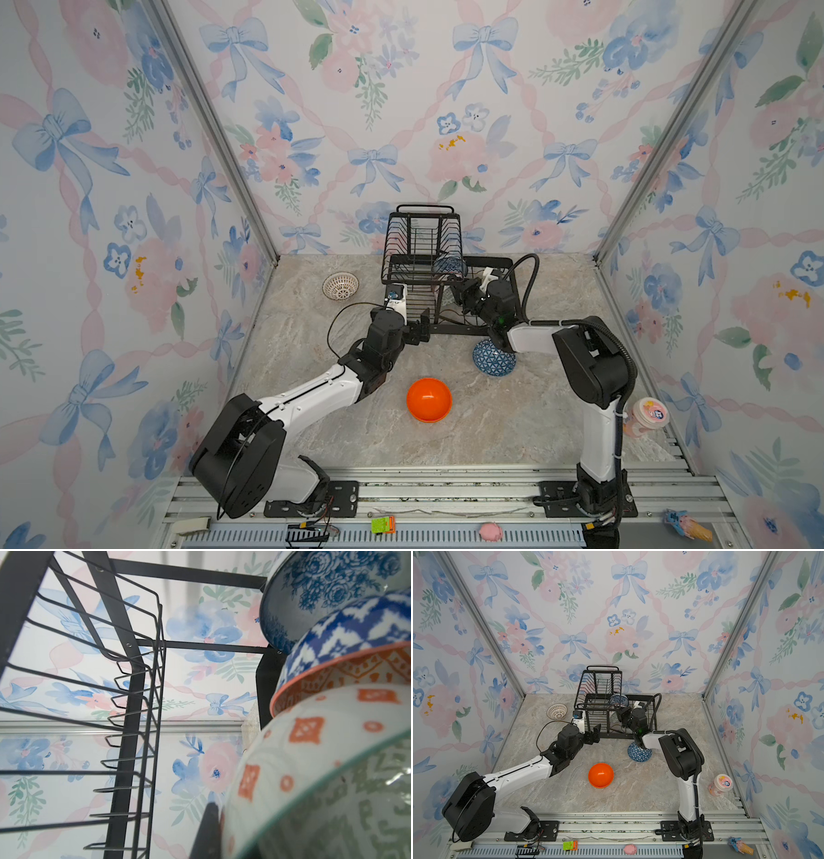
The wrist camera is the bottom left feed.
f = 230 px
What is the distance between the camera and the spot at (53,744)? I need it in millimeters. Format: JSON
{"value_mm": 735}

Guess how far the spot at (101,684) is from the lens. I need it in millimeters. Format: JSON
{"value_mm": 559}

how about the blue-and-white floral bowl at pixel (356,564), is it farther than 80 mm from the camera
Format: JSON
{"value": true}

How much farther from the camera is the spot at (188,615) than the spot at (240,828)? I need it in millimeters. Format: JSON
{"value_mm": 297}

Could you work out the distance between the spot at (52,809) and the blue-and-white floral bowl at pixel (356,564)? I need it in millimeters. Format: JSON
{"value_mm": 809}

